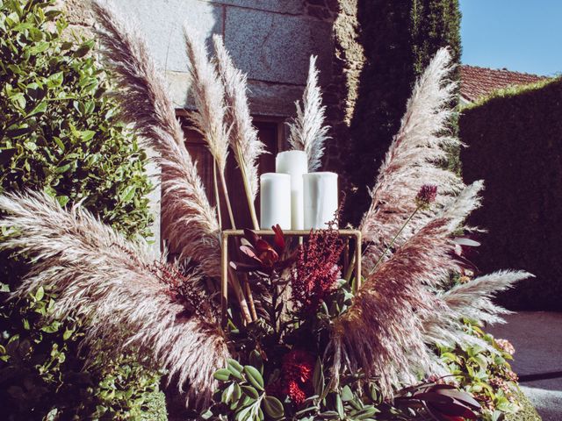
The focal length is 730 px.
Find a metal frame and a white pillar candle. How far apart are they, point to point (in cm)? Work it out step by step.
Metal frame: at (271, 233), depth ≈ 175.6 cm
White pillar candle: at (297, 188), depth ≈ 190.7 cm
Difference across the image ≈ 13.2 cm
Depth difference = 190.7 − 175.6 = 15.1 cm
Distance = √(difference across the image² + depth difference²) = √(13.2² + 15.1²) = 20.1 cm
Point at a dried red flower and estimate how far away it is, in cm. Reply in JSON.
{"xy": [316, 268], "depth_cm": 154.8}
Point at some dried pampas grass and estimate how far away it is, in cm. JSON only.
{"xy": [413, 164], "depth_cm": 181.4}
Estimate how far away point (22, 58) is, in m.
1.863
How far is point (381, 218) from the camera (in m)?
1.743
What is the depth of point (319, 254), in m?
1.551
